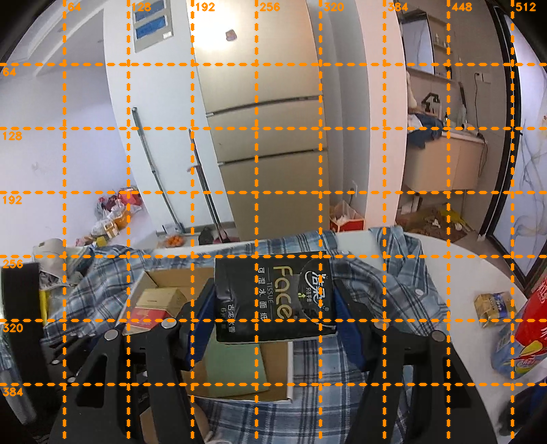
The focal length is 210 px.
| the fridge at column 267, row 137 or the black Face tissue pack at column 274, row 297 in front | the black Face tissue pack |
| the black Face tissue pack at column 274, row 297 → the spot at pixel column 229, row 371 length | 0.17 m |
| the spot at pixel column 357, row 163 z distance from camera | 1.19 m |
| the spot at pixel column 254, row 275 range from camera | 0.11 m |
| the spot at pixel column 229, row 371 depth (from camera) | 0.20 m |
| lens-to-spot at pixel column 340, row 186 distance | 1.58 m |
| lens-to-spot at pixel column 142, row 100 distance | 1.11 m |
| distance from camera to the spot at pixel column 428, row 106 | 1.05 m |
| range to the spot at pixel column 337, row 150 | 1.41 m |
